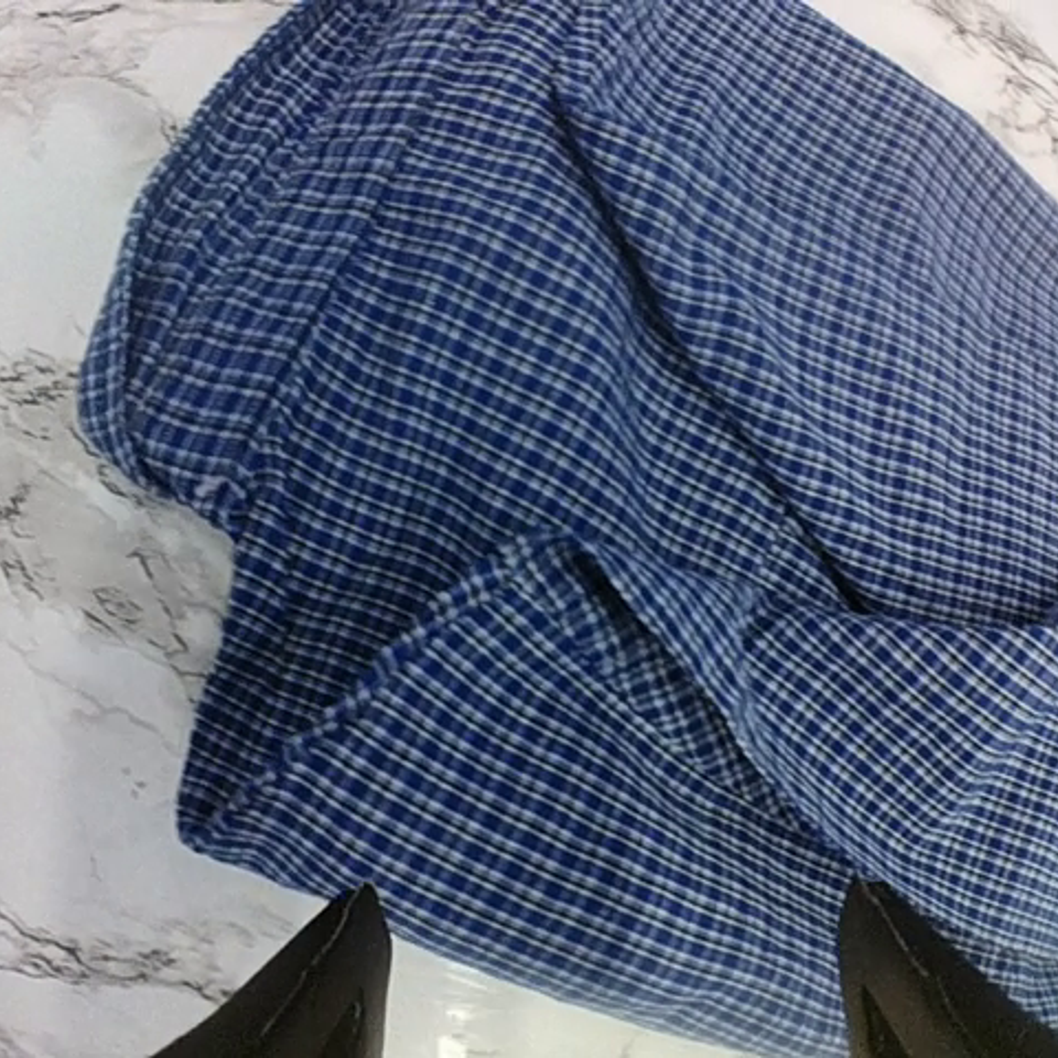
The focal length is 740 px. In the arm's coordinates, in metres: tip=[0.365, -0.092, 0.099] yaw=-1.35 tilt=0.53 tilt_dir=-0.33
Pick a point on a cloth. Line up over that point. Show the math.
Cloth: pixel (737, 519)
Spot straight below the gripper: (531, 802)
Error right in the image ≈ 0.061 m
Error up in the image ≈ 0.061 m
Image right, in the arm's axes = (cos(yaw), sin(yaw)) = (cos(-1.35), sin(-1.35)) = (0.219, -0.976)
Image up, in the arm's axes = (-sin(yaw), cos(yaw)) = (0.976, 0.219)
Move = error right × image right + error up × image up = 0.061 × (0.219, -0.976) + 0.061 × (0.976, 0.219) = (0.073, -0.046) m
New position = tip + move = (0.365, -0.092) + (0.073, -0.046) = (0.438, -0.138) m
Length of the move = √(0.073² + (-0.046)²) = 0.086 m
Lined up before the move (within 0.02 m)? 0.086 ≥ 0.02, so no
